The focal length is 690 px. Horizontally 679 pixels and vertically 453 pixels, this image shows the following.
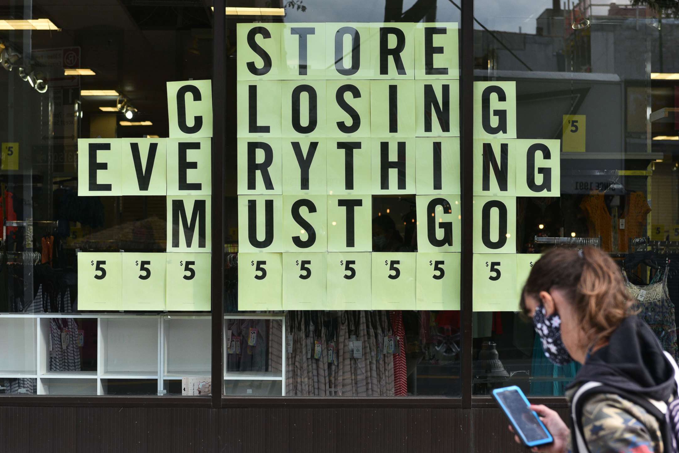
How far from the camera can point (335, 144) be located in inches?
193

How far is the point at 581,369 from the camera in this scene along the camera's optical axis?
1.82m

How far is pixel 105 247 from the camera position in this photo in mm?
4977

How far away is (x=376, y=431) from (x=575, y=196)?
87.9 inches

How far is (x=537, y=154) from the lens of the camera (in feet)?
16.1

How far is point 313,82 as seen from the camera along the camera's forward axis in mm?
4904

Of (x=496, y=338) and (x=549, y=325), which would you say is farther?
(x=496, y=338)

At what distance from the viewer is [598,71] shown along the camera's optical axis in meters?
5.34

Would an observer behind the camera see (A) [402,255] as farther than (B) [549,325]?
Yes

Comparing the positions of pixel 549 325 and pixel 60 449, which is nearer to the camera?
pixel 549 325

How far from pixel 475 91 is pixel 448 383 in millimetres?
2048

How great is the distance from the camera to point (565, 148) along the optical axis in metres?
5.03

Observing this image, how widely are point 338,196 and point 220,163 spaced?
0.86 meters

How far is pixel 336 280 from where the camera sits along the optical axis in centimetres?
486

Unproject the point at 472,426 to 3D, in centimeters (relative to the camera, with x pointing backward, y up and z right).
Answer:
(-461, -135, 90)

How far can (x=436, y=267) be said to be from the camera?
483 cm

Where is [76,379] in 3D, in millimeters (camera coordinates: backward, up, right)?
(-4948, -1102, -1894)

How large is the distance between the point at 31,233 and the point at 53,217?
22 centimetres

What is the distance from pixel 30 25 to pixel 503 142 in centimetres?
373

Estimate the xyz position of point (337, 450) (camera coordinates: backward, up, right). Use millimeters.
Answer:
(-4596, -1507, -11)

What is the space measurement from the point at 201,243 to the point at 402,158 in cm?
154
